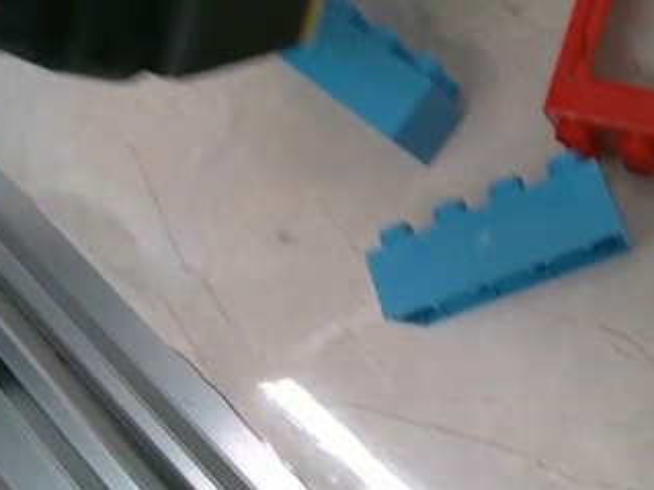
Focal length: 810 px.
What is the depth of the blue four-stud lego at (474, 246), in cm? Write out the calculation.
True span ≈ 6.2 cm
Edges: (376, 283), (611, 196)
Apparent span = √((611 − 376)² + (283 − 196)²) = 251 px
Distance = focal length × true span / apparent span = 810 × 6.2 / 251 = 20.0 cm
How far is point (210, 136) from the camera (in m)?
0.272
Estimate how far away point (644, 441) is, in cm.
20.8
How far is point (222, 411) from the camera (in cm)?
25.7
